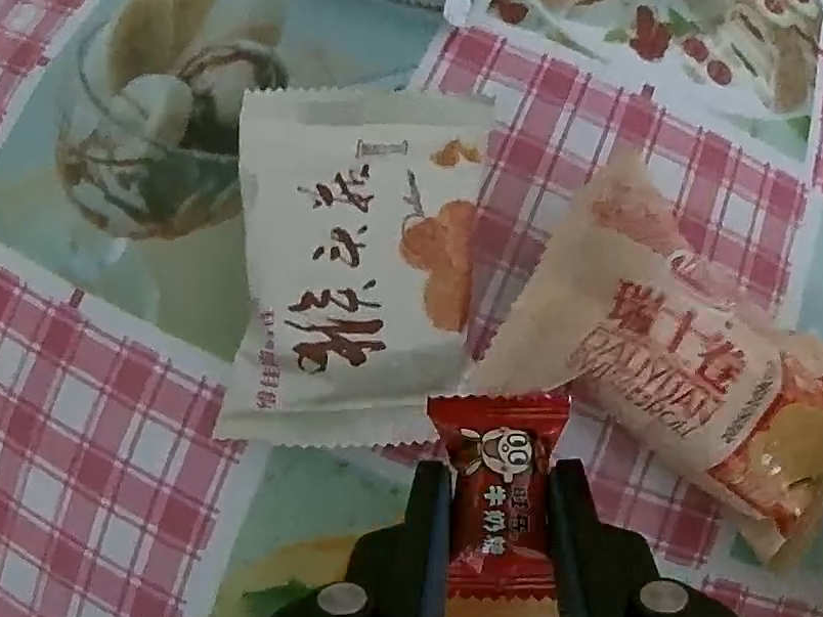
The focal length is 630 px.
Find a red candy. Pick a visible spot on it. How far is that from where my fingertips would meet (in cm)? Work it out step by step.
Where the fingertips would meet: pixel (491, 481), depth ~ 13.1 cm
Red candy: pixel (503, 439), depth ~ 11.5 cm
Forward = object depth - fingertip depth = 11.5 - 13.1 = -1.6 cm
Right of the fingertips ~ 0.2 cm
Down from the fingertips ~ -1.2 cm
Straight-line distance = sqrt(forward**2 + right**2 + down**2) = sqrt((-1.6)**2 + 0.2**2 + (-1.2)**2) = 2.0 cm
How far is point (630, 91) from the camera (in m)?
0.175
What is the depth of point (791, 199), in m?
0.178
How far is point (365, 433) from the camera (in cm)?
13.3
